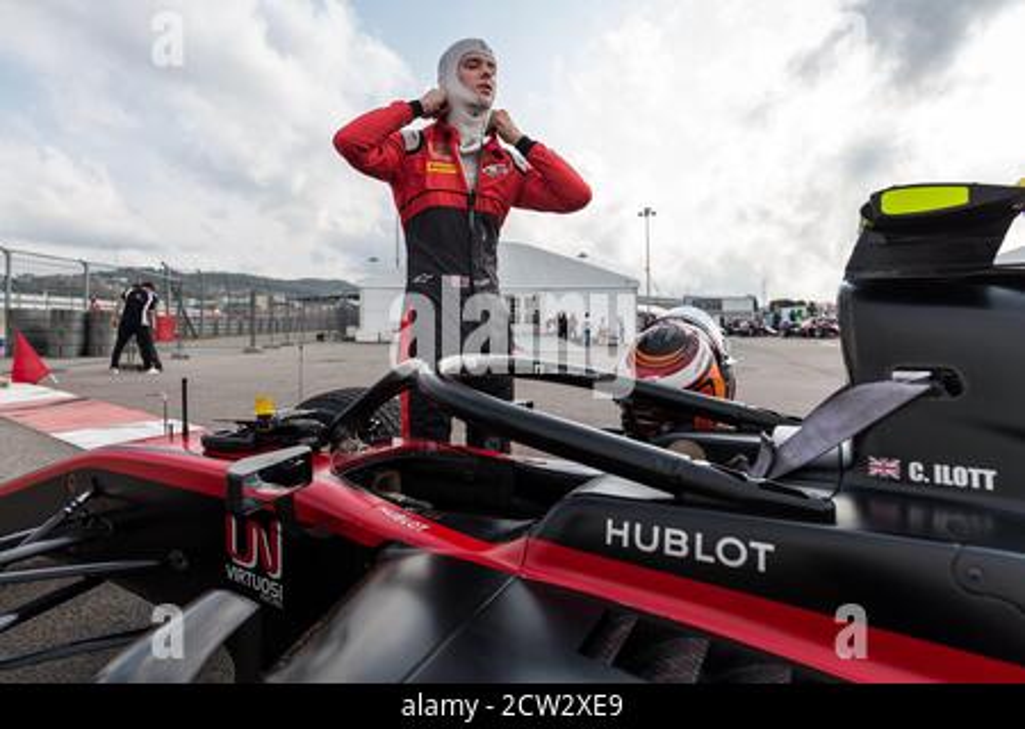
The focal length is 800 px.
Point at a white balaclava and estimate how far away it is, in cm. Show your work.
Location: (463, 96)
Opposite edges: (458, 42), (472, 153)
Apparent size = √((472 − 458)² + (153 − 42)²) = 112 px
True size ≈ 36.1 cm
Depth = focal length × true size ÷ apparent size = 800 × 36.1 ÷ 112 = 257.9 cm
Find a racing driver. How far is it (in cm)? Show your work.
Location: (458, 217)
Opposite edges: (445, 440), (458, 44)
Apparent size = √((458 − 445)² + (440 − 44)²) = 396 px
True size ≈ 128.0 cm
Depth = focal length × true size ÷ apparent size = 800 × 128.0 ÷ 396 = 258.6 cm
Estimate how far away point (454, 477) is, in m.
1.854
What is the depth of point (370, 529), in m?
1.459
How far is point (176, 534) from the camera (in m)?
1.761
